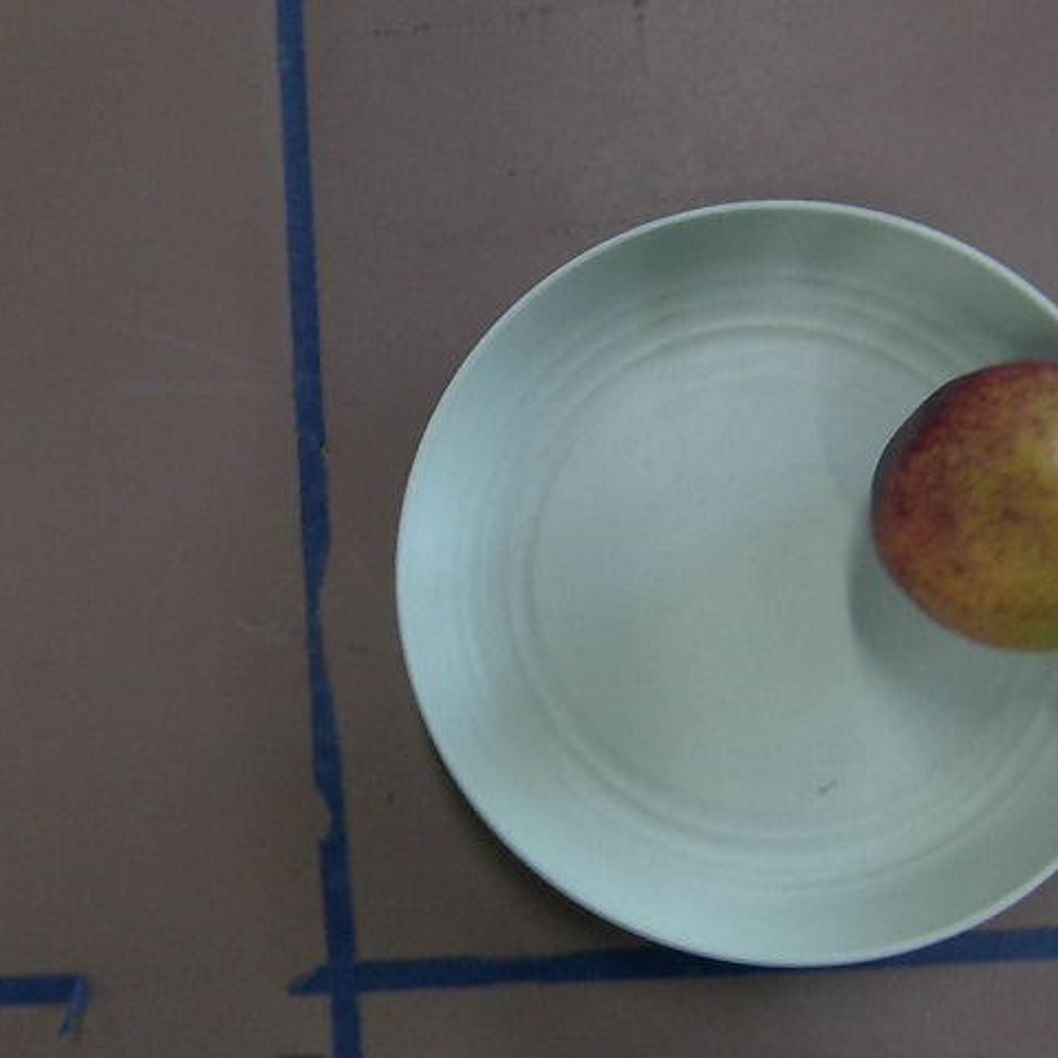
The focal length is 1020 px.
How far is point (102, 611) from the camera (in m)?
0.356
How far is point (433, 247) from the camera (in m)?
0.353
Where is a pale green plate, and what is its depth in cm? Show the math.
Pixel: (684, 693)
Edges: (689, 215), (856, 959)
Size in the image = √((856 − 689)² + (959 − 215)²) = 763 px
Real size ≈ 22.6 cm
Depth = focal length × real size ÷ size in the image = 1020 × 22.6 ÷ 763 = 30.2 cm
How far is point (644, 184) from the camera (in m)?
0.346
